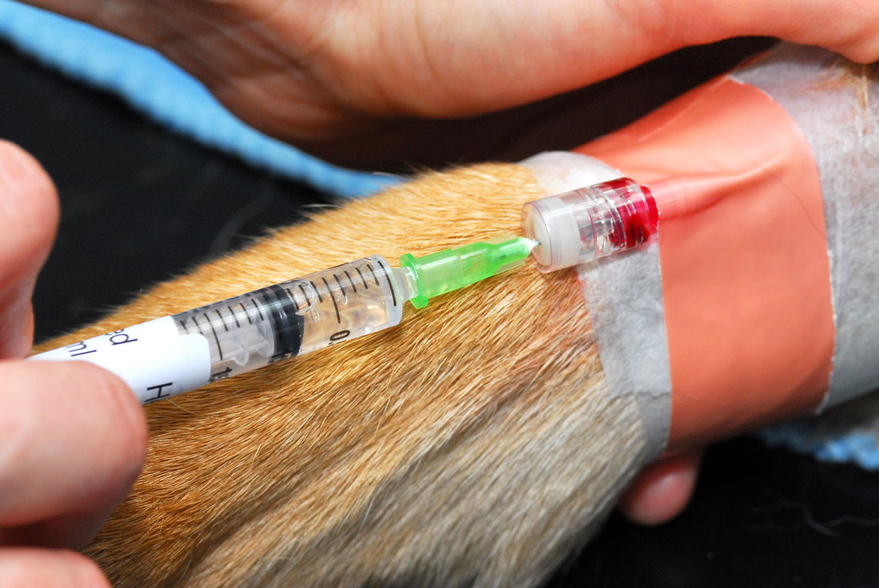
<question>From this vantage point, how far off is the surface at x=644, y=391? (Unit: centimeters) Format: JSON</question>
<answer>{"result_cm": 14.0}</answer>
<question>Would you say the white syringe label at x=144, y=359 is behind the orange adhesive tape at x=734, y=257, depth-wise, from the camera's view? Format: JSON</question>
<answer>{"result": false}</answer>
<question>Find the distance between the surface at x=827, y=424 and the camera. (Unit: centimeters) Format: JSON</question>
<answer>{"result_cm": 17.8}</answer>
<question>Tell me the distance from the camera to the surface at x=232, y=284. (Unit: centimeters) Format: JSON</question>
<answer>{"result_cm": 13.5}</answer>
